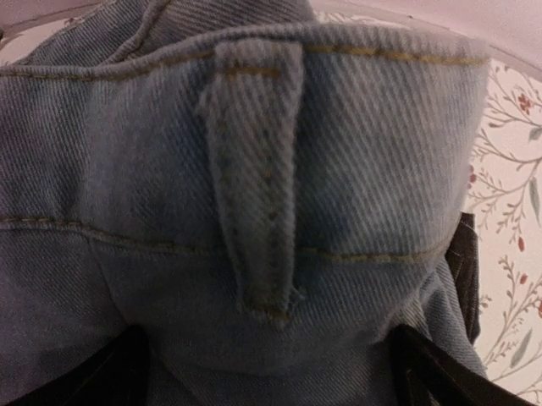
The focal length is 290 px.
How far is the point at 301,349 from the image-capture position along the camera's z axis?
74 millimetres

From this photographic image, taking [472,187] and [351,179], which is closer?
[351,179]

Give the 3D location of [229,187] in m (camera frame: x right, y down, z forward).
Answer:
(-0.008, -0.003, 0.061)

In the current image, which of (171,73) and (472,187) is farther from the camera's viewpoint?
(472,187)

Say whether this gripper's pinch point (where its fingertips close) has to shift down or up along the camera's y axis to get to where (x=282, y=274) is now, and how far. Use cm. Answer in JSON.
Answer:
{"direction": "up", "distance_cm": 3.4}

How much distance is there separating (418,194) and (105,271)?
88 mm

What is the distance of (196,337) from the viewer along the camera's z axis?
0.08 meters

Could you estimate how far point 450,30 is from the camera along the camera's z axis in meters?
0.14

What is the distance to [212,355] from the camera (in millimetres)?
78

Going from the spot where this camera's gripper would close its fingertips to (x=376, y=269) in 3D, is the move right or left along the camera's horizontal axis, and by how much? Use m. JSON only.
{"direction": "right", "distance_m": 0.026}

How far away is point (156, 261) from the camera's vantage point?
71 mm

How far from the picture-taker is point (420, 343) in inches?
2.99

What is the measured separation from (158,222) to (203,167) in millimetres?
19

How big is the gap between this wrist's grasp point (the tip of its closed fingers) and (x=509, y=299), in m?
0.15

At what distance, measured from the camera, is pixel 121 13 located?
6.9cm

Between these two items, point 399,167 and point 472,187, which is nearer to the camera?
point 399,167

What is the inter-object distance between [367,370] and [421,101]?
3.26 inches

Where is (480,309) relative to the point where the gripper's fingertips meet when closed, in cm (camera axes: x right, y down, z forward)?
(12.1, 1.1, 3.2)

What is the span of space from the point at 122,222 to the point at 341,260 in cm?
5.6

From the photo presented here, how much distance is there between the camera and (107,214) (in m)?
0.07

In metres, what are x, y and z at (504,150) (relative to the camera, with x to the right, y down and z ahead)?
(0.144, -0.030, 0.134)

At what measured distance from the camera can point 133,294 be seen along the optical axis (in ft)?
0.25

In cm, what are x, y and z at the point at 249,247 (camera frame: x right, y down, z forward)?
(-0.4, 1.1, 6.5)
